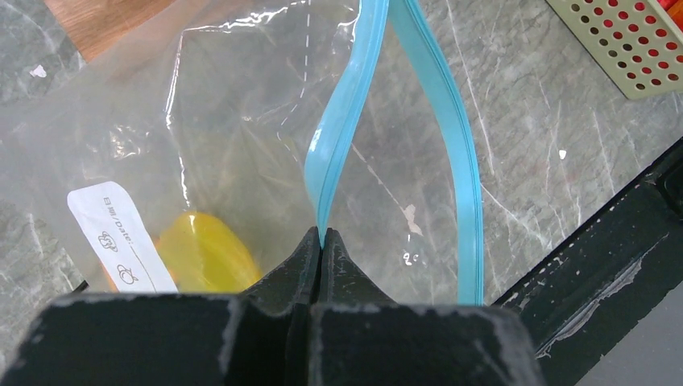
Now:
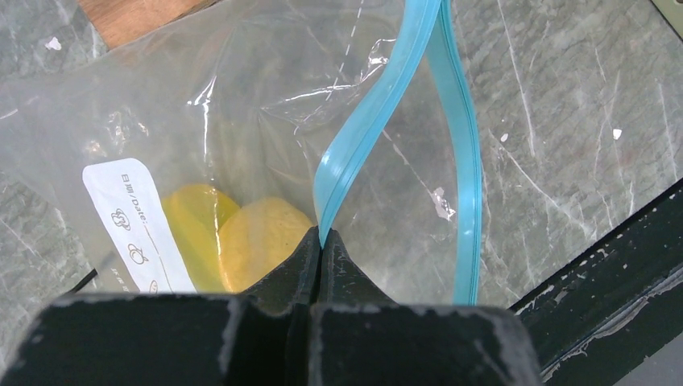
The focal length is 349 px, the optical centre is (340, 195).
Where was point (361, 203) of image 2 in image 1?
[339, 221]
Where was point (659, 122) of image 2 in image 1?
[596, 144]
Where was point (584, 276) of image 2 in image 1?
[543, 283]
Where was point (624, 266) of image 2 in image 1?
[577, 272]
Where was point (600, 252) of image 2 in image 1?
[556, 260]
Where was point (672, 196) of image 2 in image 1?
[611, 208]
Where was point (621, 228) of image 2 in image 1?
[572, 238]
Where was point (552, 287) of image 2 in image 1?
[516, 294]
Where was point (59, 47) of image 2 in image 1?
[44, 74]
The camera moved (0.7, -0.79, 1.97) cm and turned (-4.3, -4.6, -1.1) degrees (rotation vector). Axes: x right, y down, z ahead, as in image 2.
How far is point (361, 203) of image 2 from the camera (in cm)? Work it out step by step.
Match in image 1: (339, 221)
Lens distortion: small
Corrected for the turn = (339, 221) rotated by (4.3, 4.6, 1.1) degrees = (367, 195)
Shift in y = 195 - 203 = -8 px, too small to triangulate
Depth by eye ~ 31.2 cm
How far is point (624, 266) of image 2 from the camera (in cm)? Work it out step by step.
Match in image 1: (577, 272)
Lens distortion: small
Corrected for the turn = (577, 272) rotated by (4.3, 4.6, 1.1) degrees = (615, 254)
Shift in y = 254 - 266 = -12 px
Pixels from centre = 254 - 195 = 59 px
Depth = (focal length * move down - pixels from centre * move ahead) / shift = (349 * (-0.79) - 59 * 1.97) / (-12) = (-275.71 - 116.23) / (-12) = -391.94 / (-12) = 32.7 cm
